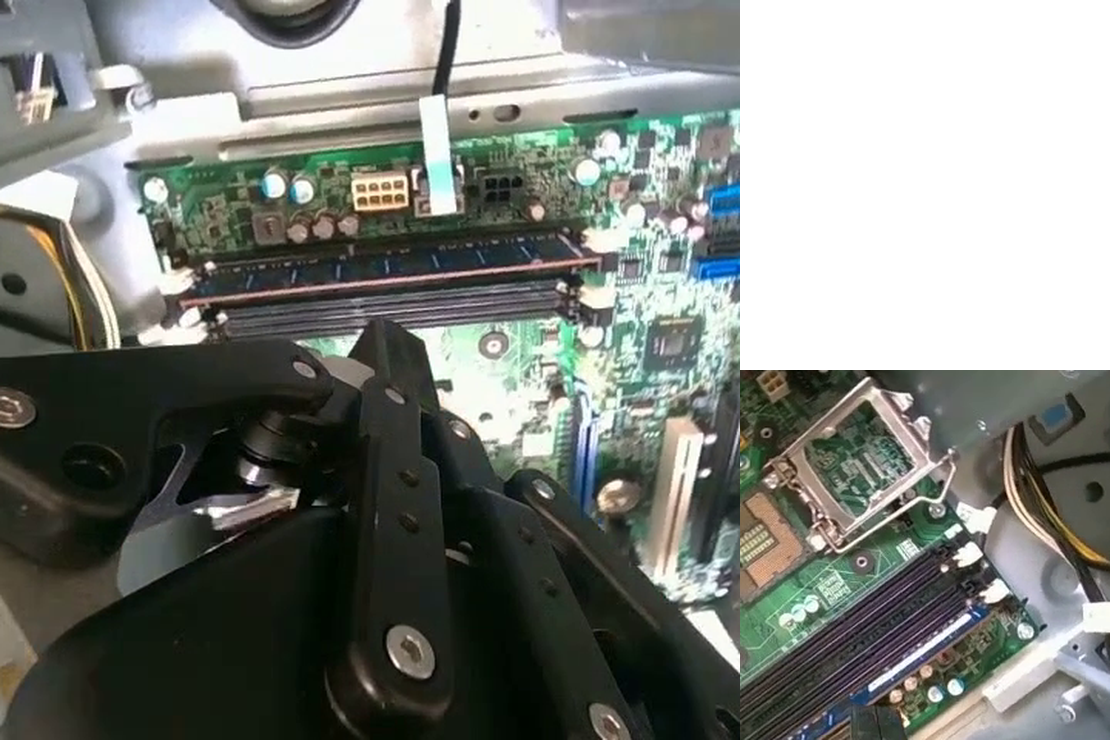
| the spot at (x=926, y=433) vs the spot at (x=1007, y=534) farther | The spot at (x=1007, y=534) |
| the open CPU socket at (x=753, y=543) z-depth | 22.8 centimeters |
| camera range to the spot at (x=956, y=485) | 25.7 centimeters |
| sensor-to-spot at (x=1002, y=579) distance | 23.6 centimeters |
